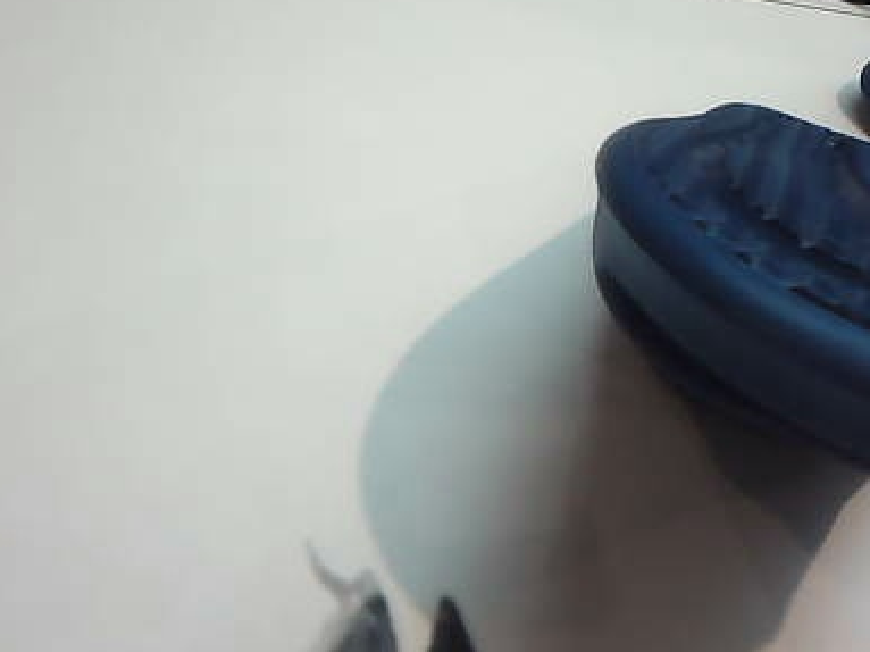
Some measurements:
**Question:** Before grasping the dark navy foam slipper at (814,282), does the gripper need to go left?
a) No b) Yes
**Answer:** a) No

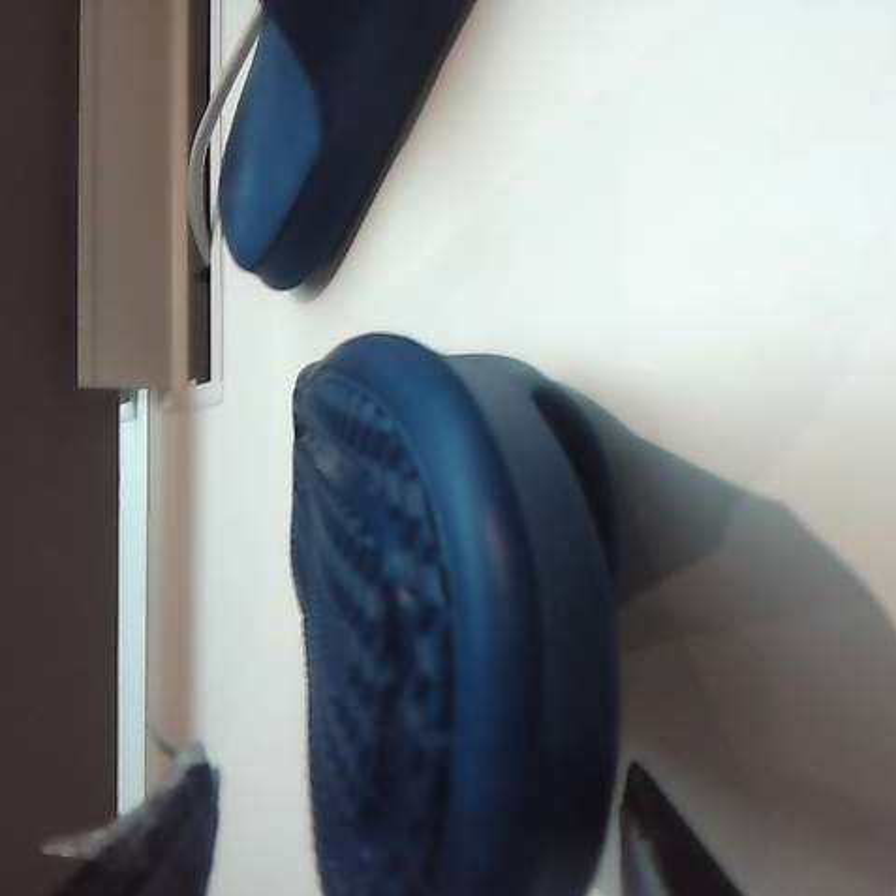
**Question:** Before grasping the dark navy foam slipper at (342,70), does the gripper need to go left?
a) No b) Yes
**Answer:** b) Yes

